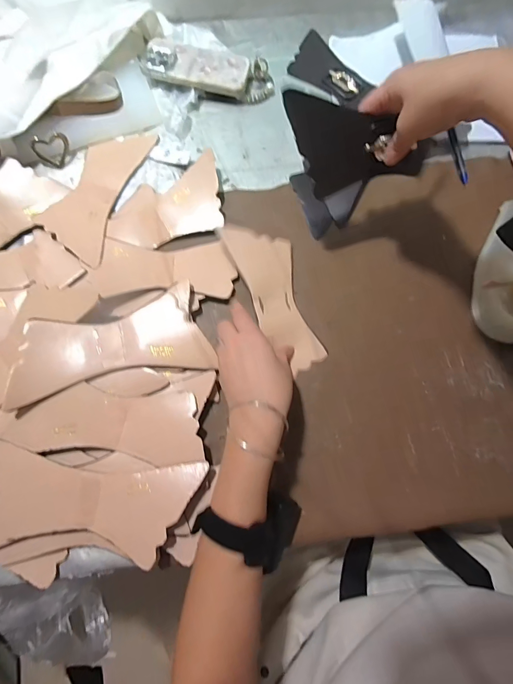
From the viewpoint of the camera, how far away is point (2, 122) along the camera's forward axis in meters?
0.468

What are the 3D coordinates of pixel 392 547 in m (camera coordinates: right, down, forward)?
(0.211, 0.317, 0.547)

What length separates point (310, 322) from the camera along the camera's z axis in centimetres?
45.1

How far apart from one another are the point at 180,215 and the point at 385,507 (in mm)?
438

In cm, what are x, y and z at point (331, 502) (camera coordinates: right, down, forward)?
(8.4, 18.0, 39.5)

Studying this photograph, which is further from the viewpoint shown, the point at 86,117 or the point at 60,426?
the point at 86,117

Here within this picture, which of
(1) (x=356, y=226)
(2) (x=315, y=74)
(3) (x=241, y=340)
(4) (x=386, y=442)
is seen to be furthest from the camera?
(2) (x=315, y=74)

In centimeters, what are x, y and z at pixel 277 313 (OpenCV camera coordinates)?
(2.6, -3.6, 44.5)

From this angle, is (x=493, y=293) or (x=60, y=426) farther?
(x=493, y=293)

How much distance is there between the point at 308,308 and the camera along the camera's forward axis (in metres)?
0.456

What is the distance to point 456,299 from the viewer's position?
461 millimetres

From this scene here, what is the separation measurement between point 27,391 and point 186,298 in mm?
197

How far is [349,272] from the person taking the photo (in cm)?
46.9

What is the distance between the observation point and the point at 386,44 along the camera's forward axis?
55.6cm

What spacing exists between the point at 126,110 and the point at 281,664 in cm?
75.3

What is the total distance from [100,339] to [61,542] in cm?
21.6

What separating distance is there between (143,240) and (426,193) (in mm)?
401

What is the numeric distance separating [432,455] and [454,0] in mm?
738

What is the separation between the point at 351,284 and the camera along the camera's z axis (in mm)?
466

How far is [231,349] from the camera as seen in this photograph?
0.367 metres

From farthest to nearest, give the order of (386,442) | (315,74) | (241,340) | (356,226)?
1. (315,74)
2. (356,226)
3. (386,442)
4. (241,340)

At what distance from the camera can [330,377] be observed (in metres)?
0.430
